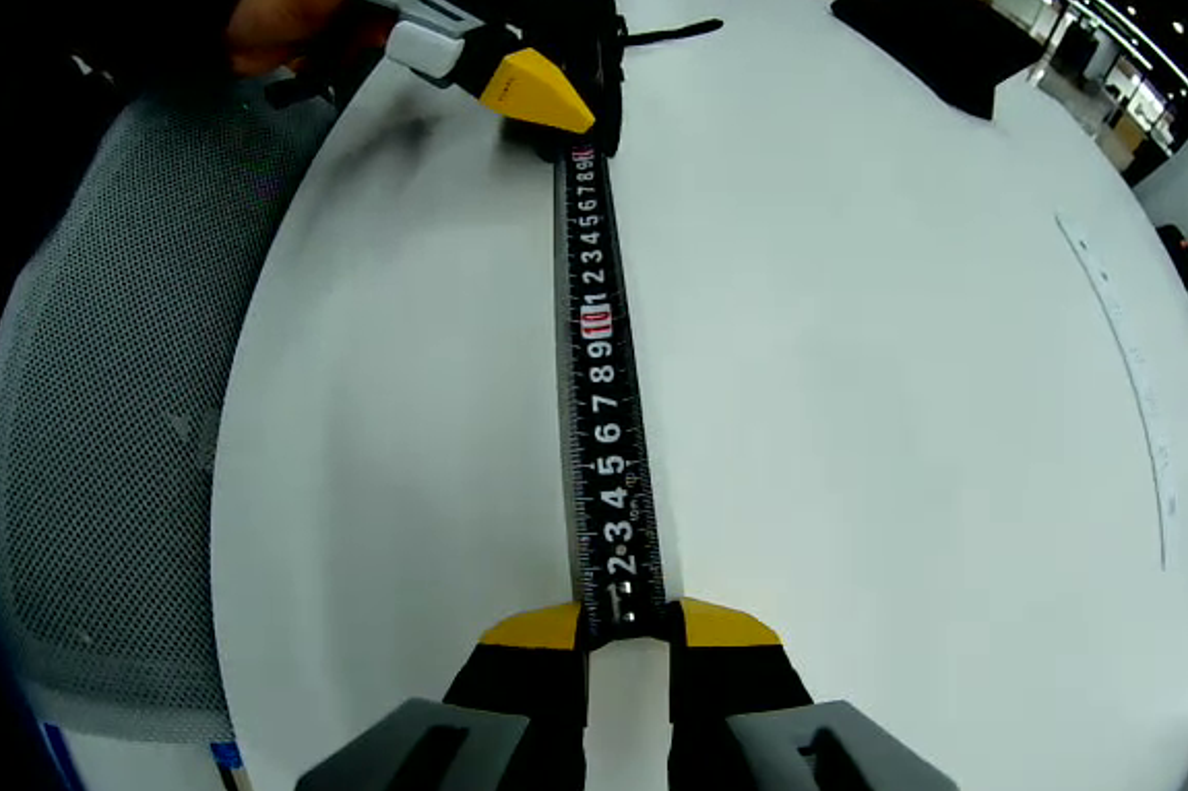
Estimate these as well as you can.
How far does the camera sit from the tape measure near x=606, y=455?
roughly 4.7 inches
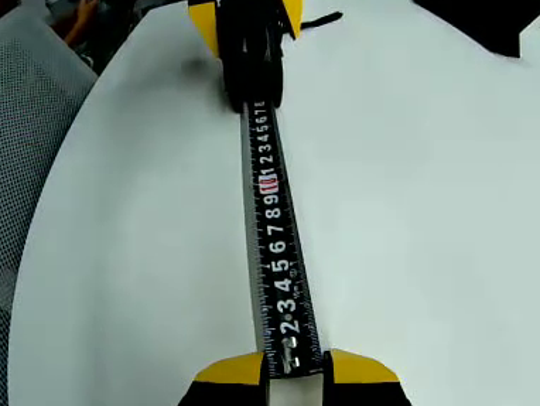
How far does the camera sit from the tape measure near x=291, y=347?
roughly 4.6 inches
